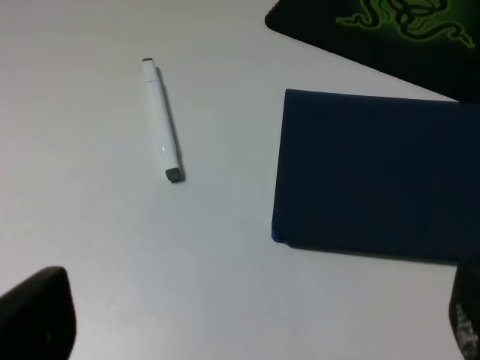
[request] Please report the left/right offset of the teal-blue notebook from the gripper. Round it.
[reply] Centering the tool tip on the teal-blue notebook calls for a sideways translation of 4 in right.
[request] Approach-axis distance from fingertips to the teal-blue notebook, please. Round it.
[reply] To be level with the teal-blue notebook, the gripper must still advance 11 in.
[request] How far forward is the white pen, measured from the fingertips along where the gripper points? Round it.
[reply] The approach-axis offset between the TCP and the white pen is 12 in.
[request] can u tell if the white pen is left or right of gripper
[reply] To center on the white pen, the arm must translate left.
